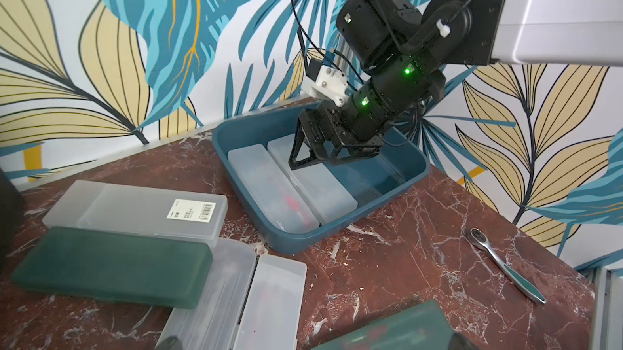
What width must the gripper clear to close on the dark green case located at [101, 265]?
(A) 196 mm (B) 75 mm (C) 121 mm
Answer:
B
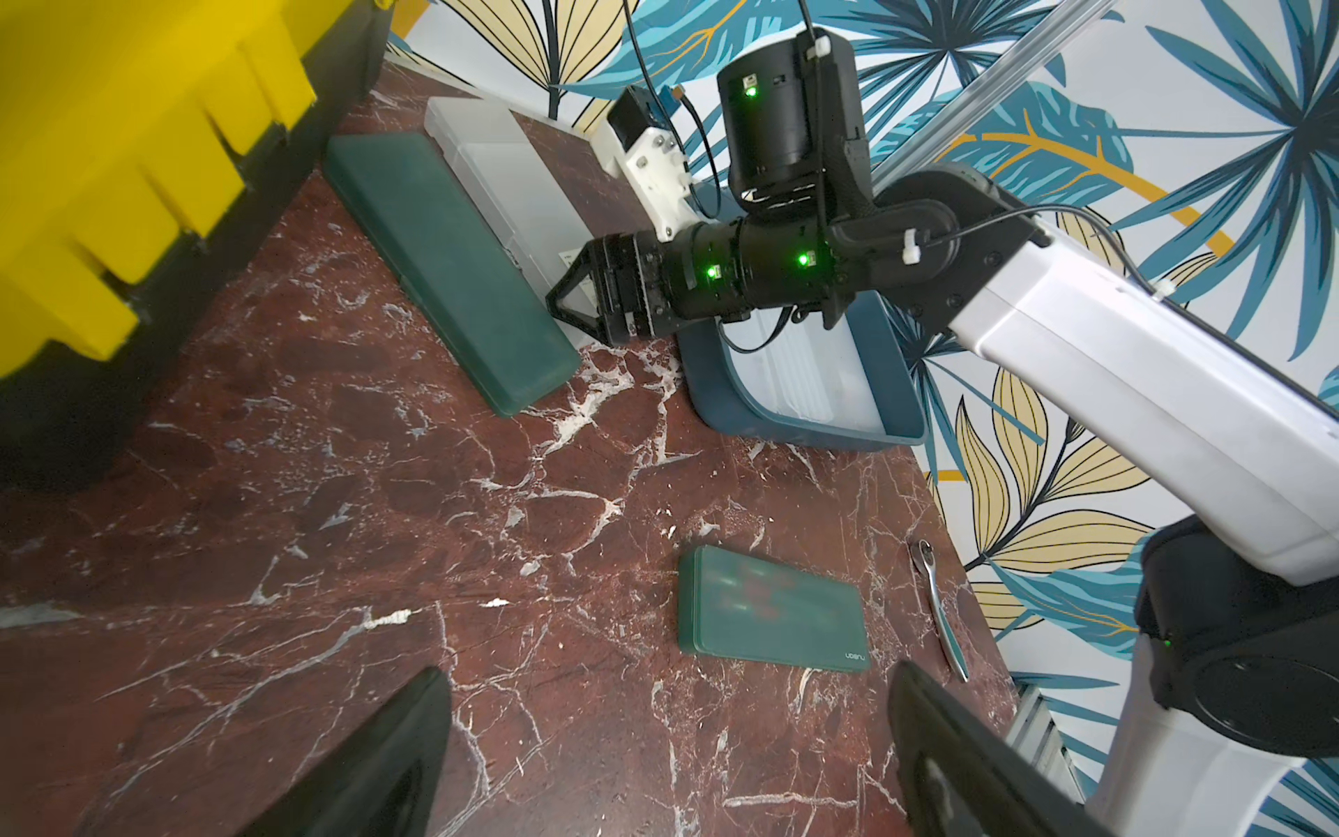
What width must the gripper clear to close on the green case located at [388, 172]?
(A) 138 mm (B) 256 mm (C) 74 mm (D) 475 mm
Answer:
C
